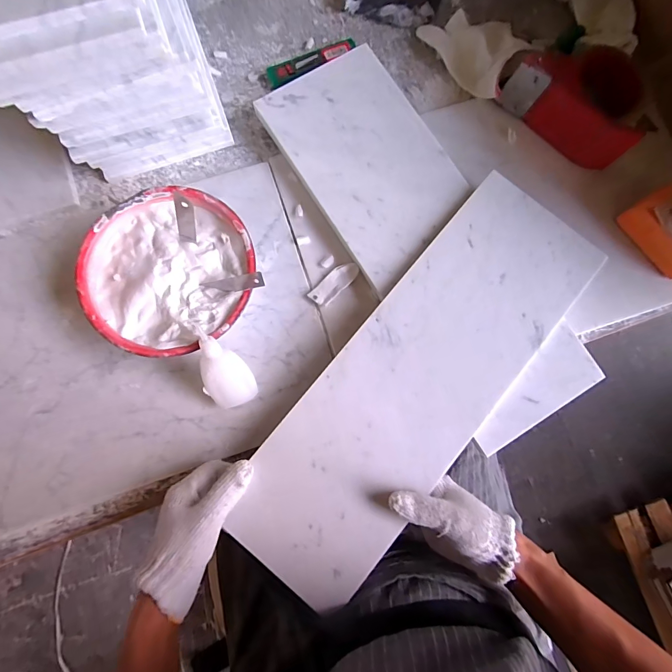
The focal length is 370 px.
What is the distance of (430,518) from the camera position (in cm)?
33.3

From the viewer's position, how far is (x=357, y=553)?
0.348m

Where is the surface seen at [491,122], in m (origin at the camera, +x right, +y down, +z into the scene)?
(0.187, -0.258, 0.452)

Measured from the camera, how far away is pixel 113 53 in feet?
0.990

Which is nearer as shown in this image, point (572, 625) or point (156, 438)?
point (572, 625)

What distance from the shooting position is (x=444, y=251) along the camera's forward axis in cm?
39.3

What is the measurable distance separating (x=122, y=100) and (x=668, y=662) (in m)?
0.662

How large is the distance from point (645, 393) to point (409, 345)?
1227 millimetres

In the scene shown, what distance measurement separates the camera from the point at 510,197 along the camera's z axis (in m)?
0.409

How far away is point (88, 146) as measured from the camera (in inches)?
15.25

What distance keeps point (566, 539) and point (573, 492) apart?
133mm

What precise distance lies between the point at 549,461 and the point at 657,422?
349mm

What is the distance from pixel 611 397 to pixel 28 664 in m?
1.884

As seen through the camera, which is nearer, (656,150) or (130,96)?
(130,96)

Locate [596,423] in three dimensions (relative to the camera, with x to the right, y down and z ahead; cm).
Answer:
(80.0, 26.8, 115.1)

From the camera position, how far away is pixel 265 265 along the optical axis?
1.371 feet

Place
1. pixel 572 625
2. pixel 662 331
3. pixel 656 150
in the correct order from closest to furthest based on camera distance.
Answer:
pixel 572 625 → pixel 656 150 → pixel 662 331

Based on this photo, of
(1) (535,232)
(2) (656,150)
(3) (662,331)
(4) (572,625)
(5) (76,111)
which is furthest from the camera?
(3) (662,331)

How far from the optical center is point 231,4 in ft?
1.596

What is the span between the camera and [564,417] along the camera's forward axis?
1143 mm

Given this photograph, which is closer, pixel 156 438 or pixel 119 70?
pixel 119 70

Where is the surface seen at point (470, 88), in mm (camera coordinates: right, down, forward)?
(165, -305, 462)

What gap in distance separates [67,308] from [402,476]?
0.391 metres
